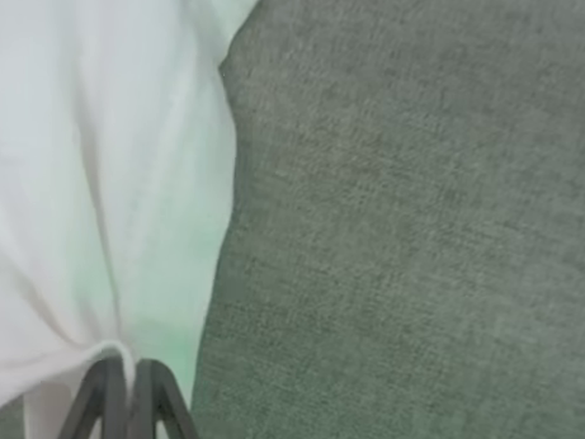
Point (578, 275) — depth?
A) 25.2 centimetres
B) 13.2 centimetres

B)

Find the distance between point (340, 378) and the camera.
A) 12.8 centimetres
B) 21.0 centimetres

A)

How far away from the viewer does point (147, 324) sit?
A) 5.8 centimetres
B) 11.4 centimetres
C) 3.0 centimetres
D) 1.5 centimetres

B)

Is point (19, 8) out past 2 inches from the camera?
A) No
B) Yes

B)

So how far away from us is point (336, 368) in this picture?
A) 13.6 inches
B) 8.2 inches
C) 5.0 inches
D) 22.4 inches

C)

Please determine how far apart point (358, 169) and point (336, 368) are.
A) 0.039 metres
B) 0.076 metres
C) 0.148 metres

A)

